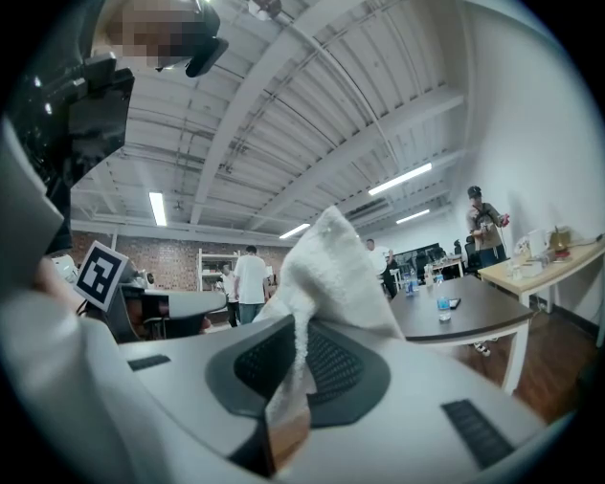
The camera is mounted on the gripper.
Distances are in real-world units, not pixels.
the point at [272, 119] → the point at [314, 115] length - 56 centimetres.
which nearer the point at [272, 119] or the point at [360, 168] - The point at [272, 119].
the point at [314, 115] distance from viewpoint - 155 centimetres.
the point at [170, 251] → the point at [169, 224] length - 71 centimetres.
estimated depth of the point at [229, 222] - 411 centimetres.
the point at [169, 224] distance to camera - 270 centimetres.
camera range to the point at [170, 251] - 292 centimetres.
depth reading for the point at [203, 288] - 309 centimetres.
